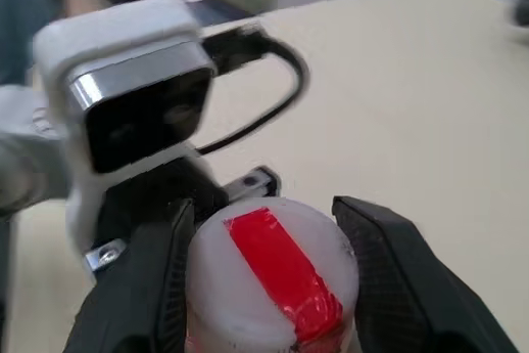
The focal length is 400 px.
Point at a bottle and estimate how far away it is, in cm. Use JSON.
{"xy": [273, 280], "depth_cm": 7.8}
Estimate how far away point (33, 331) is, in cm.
28.1
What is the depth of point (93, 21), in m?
0.113
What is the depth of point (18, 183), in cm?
22.0
